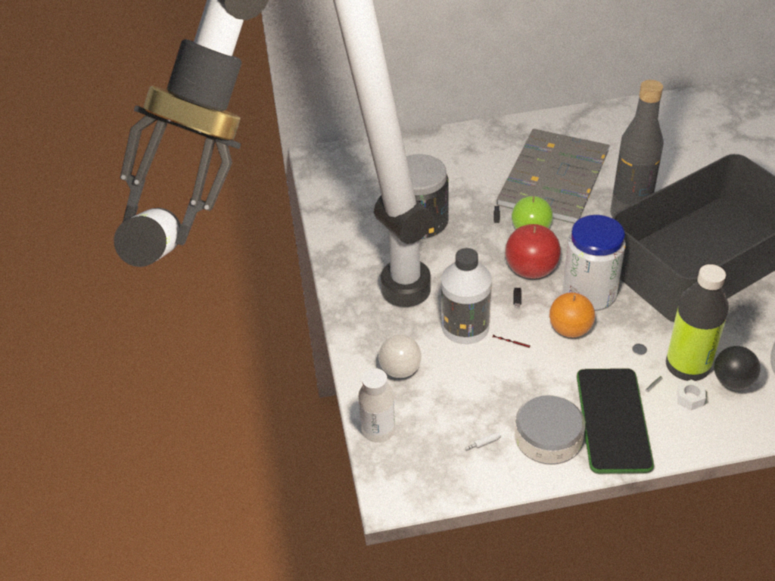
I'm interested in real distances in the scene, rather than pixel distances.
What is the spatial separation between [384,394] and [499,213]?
44.2 cm

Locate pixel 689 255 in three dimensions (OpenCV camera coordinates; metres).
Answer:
(0.441, -0.051, 1.469)

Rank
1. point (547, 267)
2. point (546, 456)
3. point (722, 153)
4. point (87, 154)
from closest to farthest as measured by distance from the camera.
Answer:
point (546, 456) < point (547, 267) < point (722, 153) < point (87, 154)

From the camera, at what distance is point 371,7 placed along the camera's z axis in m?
1.078

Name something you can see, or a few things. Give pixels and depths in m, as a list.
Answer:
- bottle [465,299]: 1.308 m
- ball [399,355]: 1.298 m

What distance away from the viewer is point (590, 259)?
4.373 feet

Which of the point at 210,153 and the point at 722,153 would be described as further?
the point at 722,153

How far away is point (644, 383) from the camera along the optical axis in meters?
1.313

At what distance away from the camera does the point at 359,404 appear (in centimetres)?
123.1

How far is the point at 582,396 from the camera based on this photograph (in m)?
1.293

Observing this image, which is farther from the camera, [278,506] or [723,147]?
[278,506]

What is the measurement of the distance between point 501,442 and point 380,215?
0.338 metres

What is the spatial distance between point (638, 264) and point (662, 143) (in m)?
0.183

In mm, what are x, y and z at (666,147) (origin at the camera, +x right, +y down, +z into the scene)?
(457, -235, 1649)

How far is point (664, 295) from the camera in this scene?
4.498 ft

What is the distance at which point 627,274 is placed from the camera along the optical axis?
142.3 cm

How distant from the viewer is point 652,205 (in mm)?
1454

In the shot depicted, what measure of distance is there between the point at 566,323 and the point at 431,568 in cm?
74.5
